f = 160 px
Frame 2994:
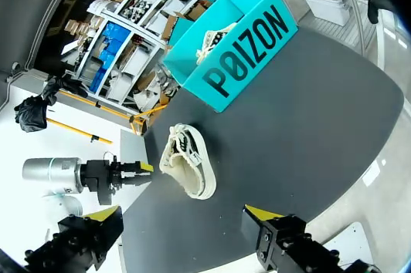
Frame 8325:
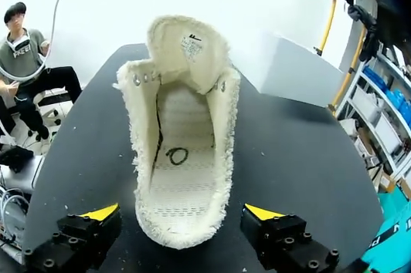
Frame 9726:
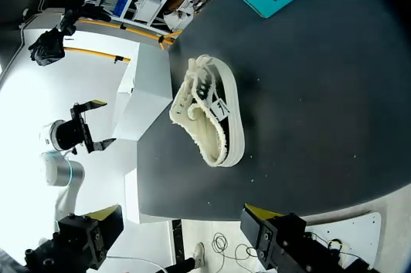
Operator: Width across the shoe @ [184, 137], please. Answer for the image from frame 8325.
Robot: 78 millimetres
